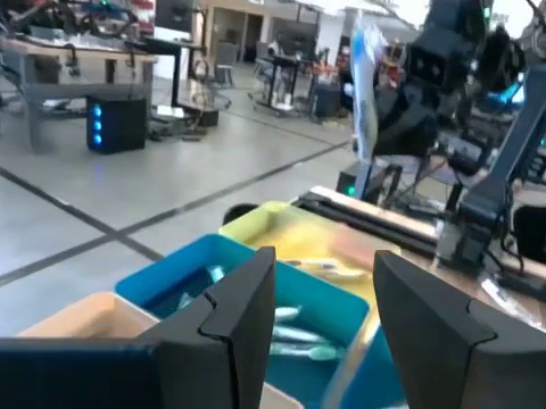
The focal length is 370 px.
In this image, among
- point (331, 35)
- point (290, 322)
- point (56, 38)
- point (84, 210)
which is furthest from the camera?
point (331, 35)

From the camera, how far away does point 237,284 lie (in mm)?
80

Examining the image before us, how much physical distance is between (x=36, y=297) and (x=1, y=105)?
2.618 m

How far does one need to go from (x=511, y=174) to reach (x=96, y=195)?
263.5 centimetres

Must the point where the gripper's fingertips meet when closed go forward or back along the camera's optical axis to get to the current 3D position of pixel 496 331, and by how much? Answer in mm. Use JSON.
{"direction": "back", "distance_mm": 50}

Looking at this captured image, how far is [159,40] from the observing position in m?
4.017

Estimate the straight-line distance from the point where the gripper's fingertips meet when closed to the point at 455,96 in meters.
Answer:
0.355

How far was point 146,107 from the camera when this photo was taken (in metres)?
3.609

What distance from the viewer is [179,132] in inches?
174.11

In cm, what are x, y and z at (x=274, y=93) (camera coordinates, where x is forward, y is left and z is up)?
(599.7, -3.5, 179.7)

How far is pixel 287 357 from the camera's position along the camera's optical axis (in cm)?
44.6

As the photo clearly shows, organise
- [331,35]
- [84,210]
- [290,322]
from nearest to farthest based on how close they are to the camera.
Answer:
[290,322]
[84,210]
[331,35]

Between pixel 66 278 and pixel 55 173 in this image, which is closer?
pixel 66 278

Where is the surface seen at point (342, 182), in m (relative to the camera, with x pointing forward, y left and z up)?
(2.308, -0.443, 0.140)

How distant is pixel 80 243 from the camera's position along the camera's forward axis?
2.106 meters

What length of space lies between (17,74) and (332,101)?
4113 millimetres

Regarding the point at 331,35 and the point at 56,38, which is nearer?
the point at 56,38

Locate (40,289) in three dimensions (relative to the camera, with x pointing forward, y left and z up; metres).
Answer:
(1.722, 1.057, -0.386)

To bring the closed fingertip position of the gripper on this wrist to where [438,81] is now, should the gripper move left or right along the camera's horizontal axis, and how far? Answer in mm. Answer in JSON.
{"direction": "right", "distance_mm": 151}

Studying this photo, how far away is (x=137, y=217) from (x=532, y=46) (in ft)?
7.761

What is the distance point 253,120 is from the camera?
5.530 metres

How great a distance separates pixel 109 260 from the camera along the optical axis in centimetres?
200.5

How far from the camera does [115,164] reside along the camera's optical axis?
3.290 m

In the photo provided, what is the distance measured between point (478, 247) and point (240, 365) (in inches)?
29.34

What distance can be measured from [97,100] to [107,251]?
1771 millimetres

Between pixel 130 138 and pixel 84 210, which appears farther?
pixel 130 138

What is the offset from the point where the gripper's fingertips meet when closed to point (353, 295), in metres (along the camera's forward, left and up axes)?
(0.360, -0.087, -0.098)
